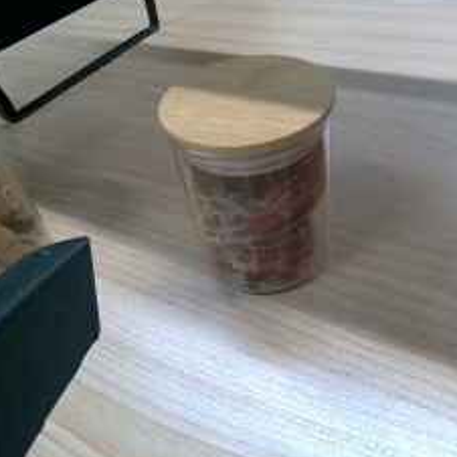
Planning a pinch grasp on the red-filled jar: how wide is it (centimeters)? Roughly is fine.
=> 6
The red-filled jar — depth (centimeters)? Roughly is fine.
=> 15
